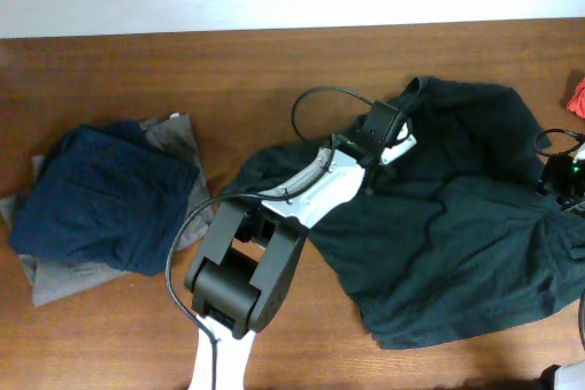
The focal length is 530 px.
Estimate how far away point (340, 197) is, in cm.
65.8
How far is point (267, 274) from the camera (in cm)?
51.5
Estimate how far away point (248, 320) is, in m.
0.528
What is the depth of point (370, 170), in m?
0.709
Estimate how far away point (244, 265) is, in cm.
54.1
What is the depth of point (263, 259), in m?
0.516
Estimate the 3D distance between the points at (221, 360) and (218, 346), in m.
0.024
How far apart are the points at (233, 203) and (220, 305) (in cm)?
10.5
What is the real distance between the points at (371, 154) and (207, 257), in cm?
26.2
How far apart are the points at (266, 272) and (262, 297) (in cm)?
2.5
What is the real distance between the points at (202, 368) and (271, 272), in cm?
18.7
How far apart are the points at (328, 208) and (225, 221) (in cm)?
14.5
